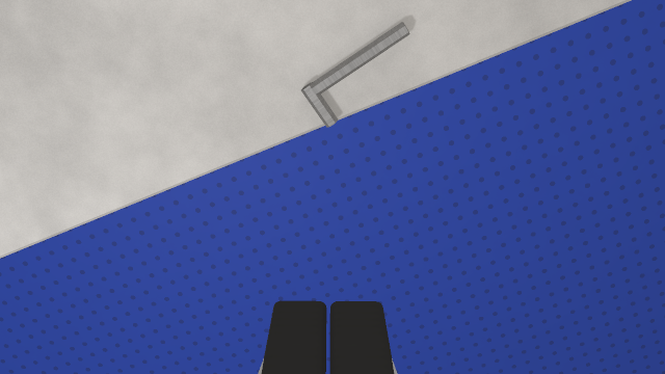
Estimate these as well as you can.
(1) Which is the closer of the two, the point at (464, 366) or the hex key near (348, 69)?
Solution: The hex key near (348, 69)
(2) Please compute the straight-line distance between the point at (453, 103) and the hex key near (348, 69).
Solution: 698mm
(3) From the camera's point of view, is the point at (525, 42) or the point at (391, 123) farther away?
Solution: The point at (391, 123)
(4) Between the point at (422, 181) and the point at (25, 299), what's the distance?
Solution: 835mm
